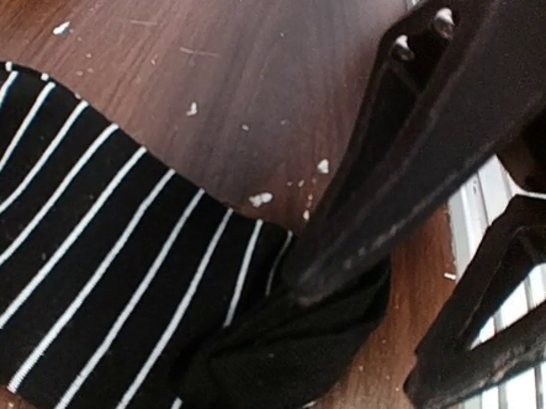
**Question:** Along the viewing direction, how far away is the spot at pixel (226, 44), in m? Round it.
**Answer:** ~0.17 metres

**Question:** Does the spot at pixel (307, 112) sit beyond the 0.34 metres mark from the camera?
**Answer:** no

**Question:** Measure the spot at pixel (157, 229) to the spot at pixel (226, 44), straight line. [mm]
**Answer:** ~97 millimetres

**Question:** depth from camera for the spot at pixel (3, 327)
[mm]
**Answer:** ~79 millimetres

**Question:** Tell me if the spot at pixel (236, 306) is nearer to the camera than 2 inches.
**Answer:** no

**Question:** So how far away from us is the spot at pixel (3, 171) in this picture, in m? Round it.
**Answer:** ~0.10 metres

